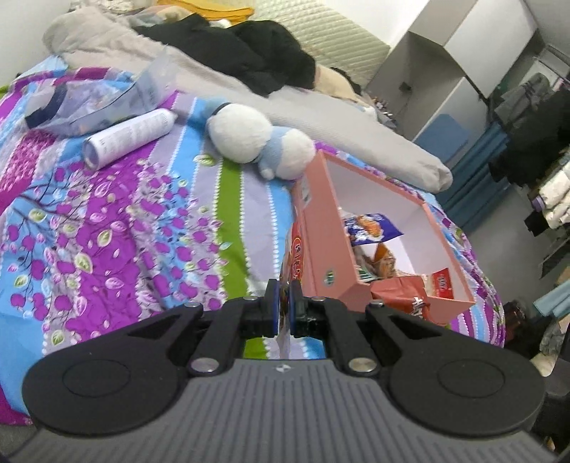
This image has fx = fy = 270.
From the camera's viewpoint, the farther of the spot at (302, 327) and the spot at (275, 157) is the spot at (275, 157).
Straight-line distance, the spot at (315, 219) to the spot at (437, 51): 2107 millimetres.
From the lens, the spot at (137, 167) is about 409 millimetres away.
